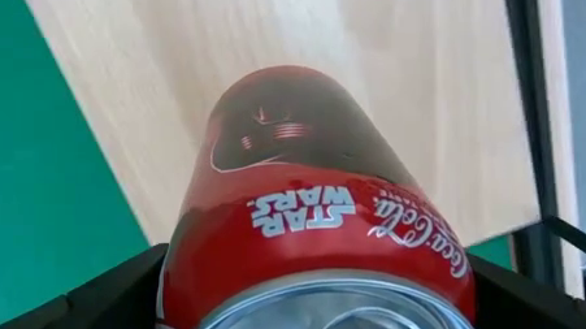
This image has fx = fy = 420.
(1) Estimate the camera's range to the red Coca-Cola can at column 321, row 255.
Options: 6.5 cm | 13.1 cm
Solution: 6.5 cm
(2) What's the z-distance of pixel column 211, row 177 from the camera?
Options: 5.0 cm | 8.9 cm
Solution: 8.9 cm
(3) which of pixel column 560, row 104 and pixel column 247, row 254 does the camera see from farther away
Options: pixel column 247, row 254 | pixel column 560, row 104
Solution: pixel column 560, row 104
(4) How far from pixel column 318, row 174 is the red Coca-Cola can at column 321, row 255?
Solution: 1.6 cm
(5) Work out how far pixel column 318, row 174 is from the camera's viewpoint.
Options: 13.5 cm | 7.5 cm
Solution: 7.5 cm
(6) I'd like the distance from the camera to pixel column 31, row 147.
Options: 3.2 cm | 11.8 cm | 22.8 cm | 6.1 cm
Solution: 22.8 cm
